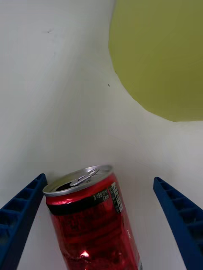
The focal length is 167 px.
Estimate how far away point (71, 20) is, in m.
0.154
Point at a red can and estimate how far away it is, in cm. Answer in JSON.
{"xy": [91, 223], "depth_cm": 9.5}
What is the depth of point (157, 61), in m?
0.107
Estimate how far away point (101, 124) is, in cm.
15.5
